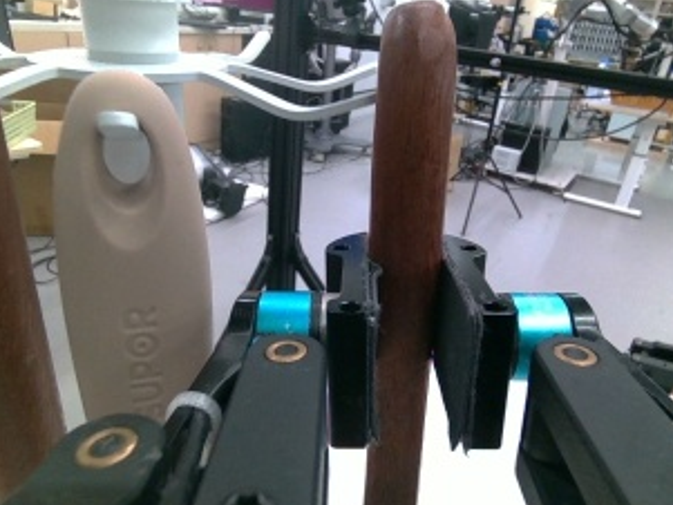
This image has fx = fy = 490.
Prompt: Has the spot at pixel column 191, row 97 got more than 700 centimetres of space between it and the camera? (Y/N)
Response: N

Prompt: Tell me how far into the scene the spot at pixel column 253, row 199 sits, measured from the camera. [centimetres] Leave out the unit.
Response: 275.3

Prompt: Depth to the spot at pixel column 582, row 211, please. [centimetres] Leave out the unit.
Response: 312.7

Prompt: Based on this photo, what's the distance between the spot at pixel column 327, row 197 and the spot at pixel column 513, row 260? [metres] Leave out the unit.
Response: 1.133

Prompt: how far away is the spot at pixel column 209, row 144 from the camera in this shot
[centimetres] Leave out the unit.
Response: 339.6

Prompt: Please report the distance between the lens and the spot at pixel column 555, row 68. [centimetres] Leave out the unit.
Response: 104.4

